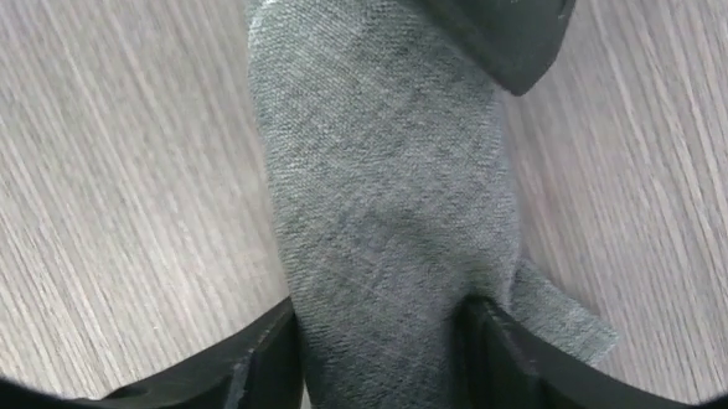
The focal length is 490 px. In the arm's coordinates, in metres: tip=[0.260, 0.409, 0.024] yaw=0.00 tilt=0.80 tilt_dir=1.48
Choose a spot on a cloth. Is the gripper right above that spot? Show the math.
Cloth: pixel (392, 191)
Where the gripper would land: (389, 310)
Gap right in the image ≈ 0.000 m
Gap up in the image ≈ 0.036 m
Image right, in the arm's axes = (cos(yaw), sin(yaw)) = (cos(0.00), sin(0.00)) = (1.000, 0.000)
Image up, in the arm's axes = (-sin(yaw), cos(yaw)) = (0.000, 1.000)
Move = gap right × image right + gap up × image up = 0.000 × (1.000, 0.000) + 0.036 × (0.000, 1.000) = (0.000, 0.036) m
Goal = tip + move = (0.260, 0.409) + (0.000, 0.036) = (0.260, 0.445) m
Distance to move = √(0.000² + 0.036²) = 0.036 m
Lined up (within 0.02 m)? 0.036 ≥ 0.02, so no
